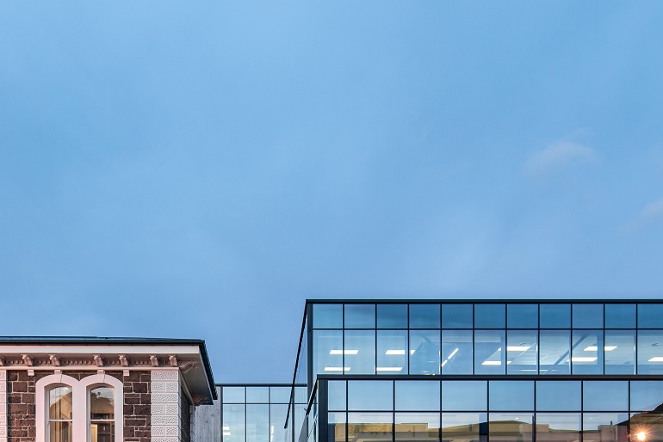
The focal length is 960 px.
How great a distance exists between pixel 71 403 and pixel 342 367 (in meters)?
10.0

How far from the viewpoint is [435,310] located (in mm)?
32162

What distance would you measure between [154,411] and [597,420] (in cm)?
1450

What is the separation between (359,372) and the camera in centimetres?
3132

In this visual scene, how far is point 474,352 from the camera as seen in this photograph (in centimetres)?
3183

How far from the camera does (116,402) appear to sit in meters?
24.5

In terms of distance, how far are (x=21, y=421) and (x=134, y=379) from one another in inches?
122

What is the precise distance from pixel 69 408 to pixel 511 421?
13997mm

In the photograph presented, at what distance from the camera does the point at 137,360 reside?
2468 centimetres

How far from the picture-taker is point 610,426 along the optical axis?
1226 inches

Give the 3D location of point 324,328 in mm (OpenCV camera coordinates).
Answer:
(-296, 3611, 31849)

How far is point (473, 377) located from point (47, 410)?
533 inches

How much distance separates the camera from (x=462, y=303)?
32297 millimetres

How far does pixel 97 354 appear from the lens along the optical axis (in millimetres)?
24437

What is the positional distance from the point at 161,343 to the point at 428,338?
10.5 meters

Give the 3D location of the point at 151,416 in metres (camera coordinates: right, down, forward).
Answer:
(-4.68, 5.12, 24.55)

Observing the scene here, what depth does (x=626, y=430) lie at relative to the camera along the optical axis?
1227 inches

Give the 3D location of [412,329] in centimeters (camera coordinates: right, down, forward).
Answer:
(259, 362, 3192)

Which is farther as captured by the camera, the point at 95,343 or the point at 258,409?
the point at 258,409
